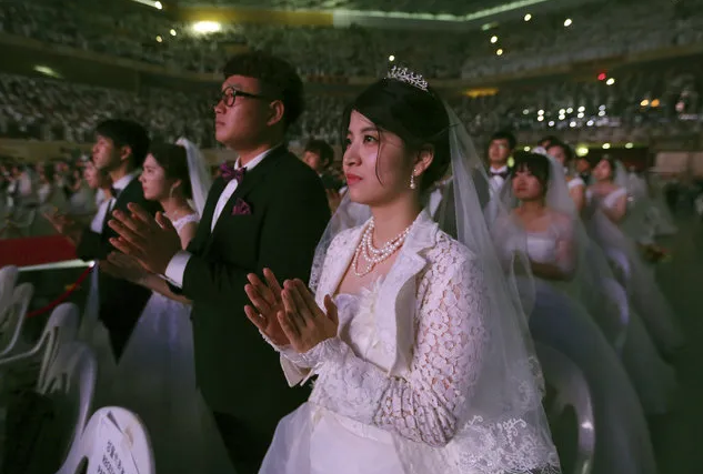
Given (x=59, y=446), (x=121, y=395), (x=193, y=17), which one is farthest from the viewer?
(x=193, y=17)

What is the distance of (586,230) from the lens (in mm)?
2872

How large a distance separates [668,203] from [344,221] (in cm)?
231

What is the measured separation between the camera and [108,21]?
8.19 feet

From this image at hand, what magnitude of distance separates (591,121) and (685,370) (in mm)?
1335

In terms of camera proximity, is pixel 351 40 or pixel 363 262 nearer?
pixel 363 262

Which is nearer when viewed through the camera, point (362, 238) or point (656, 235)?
point (362, 238)

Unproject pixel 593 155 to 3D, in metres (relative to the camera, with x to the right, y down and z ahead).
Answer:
(1.28, -0.43, 2.71)

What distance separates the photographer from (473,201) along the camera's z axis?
2.77 ft

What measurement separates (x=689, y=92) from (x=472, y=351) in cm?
218

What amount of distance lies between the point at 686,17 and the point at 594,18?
0.35m

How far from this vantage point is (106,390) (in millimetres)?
1506

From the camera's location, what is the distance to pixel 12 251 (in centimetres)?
259

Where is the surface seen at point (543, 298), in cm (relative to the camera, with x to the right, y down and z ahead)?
(72, 23, 192)

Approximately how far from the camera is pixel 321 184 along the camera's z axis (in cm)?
112

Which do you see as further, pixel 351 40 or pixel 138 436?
pixel 351 40

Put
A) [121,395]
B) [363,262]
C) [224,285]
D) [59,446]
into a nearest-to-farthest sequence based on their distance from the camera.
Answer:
1. [363,262]
2. [224,285]
3. [59,446]
4. [121,395]

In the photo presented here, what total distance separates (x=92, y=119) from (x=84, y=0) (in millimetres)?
562

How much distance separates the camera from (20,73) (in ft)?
7.55

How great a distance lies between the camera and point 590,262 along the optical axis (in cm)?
231

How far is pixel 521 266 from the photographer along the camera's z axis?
1.55 meters

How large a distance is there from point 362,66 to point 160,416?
67.6 inches

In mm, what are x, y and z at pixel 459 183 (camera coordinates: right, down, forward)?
(176, -87, 837)
